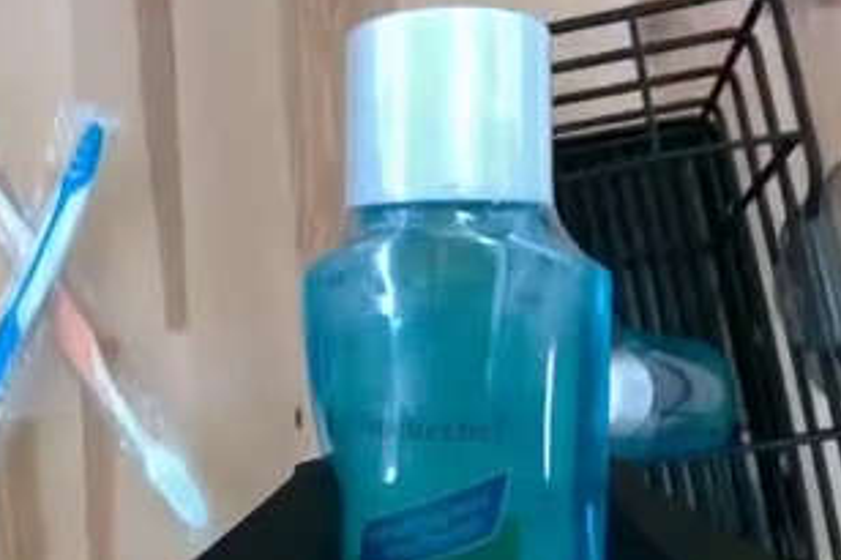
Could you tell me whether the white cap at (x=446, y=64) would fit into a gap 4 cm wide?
Yes.
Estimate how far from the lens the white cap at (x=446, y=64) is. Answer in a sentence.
The picture puts the white cap at (x=446, y=64) at a depth of 9.0 cm.
